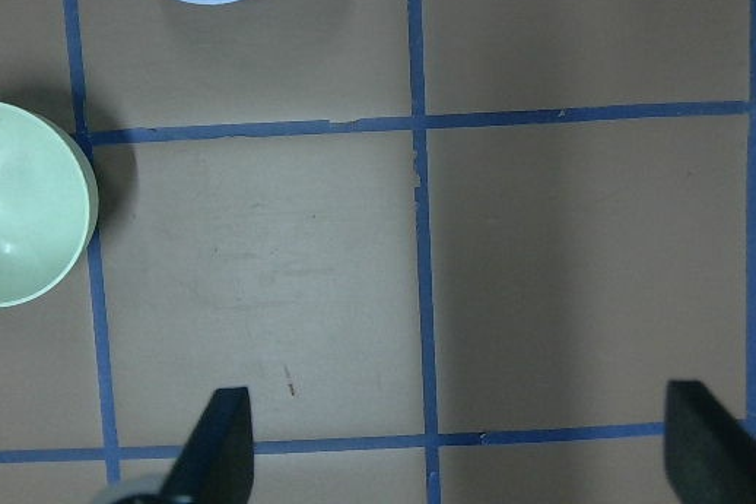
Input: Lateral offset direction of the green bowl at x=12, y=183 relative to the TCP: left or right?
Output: left
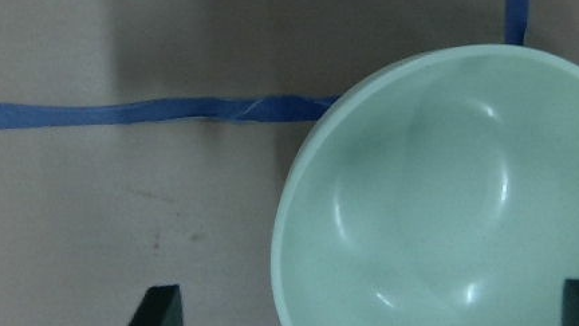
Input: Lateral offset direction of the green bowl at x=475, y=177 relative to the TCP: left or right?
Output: right
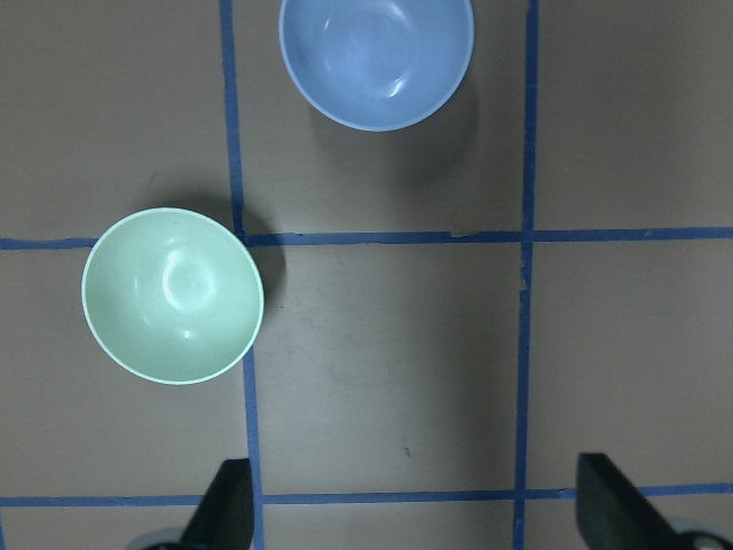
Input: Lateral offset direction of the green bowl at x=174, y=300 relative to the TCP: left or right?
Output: left
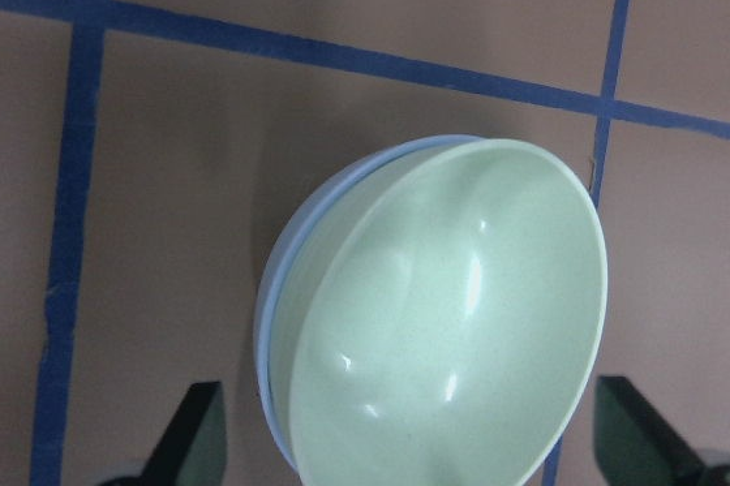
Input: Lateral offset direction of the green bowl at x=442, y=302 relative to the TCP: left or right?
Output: right
